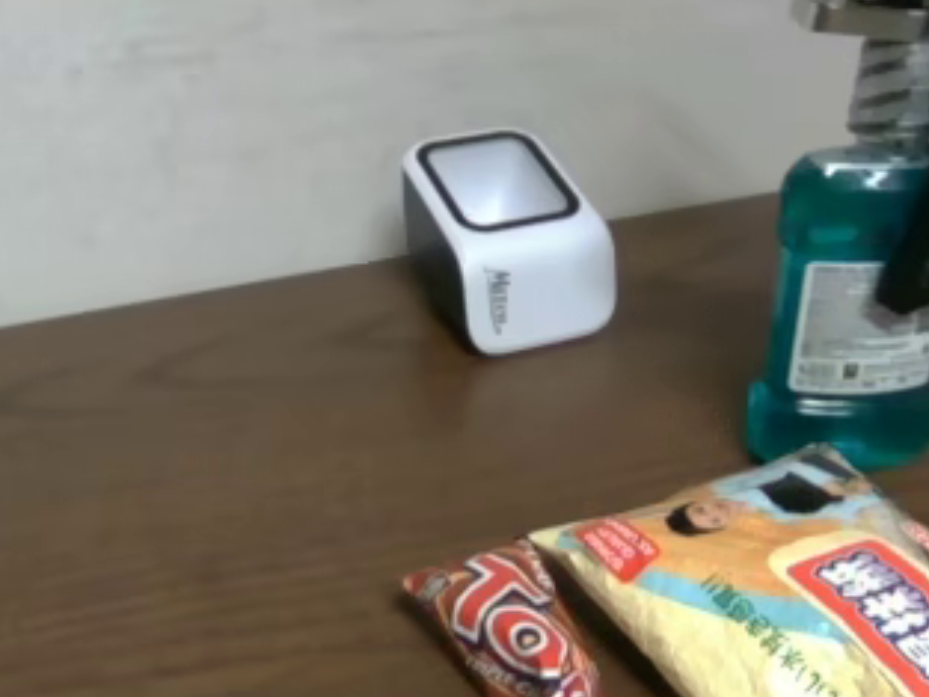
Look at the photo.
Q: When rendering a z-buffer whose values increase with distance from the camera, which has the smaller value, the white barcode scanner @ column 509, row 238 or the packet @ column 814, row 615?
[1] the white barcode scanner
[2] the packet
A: [2] the packet
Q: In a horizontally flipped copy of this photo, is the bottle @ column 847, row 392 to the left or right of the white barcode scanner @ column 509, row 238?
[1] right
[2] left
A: [2] left
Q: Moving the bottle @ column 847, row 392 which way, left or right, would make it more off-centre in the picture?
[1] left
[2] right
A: [2] right
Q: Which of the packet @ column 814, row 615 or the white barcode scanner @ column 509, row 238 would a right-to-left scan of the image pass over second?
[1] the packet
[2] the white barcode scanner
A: [2] the white barcode scanner
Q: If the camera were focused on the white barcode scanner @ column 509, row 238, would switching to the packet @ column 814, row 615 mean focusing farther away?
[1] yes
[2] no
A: [2] no
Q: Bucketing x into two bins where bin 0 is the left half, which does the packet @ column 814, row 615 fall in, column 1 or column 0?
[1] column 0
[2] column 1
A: [2] column 1
